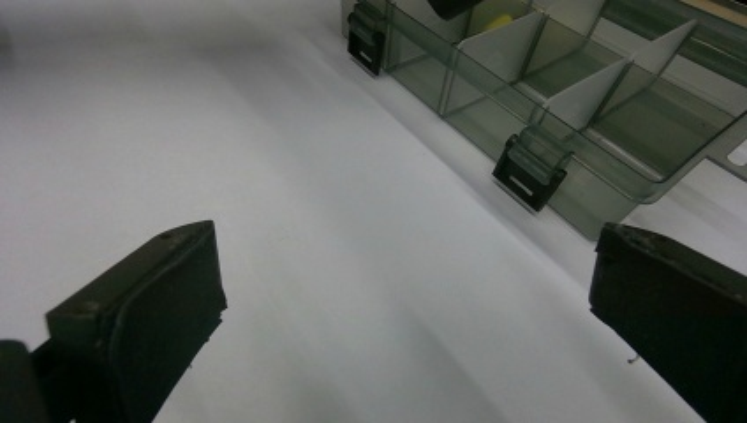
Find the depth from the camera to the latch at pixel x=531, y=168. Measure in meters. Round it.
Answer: around 0.16 metres
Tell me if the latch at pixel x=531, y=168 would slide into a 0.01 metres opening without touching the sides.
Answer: no
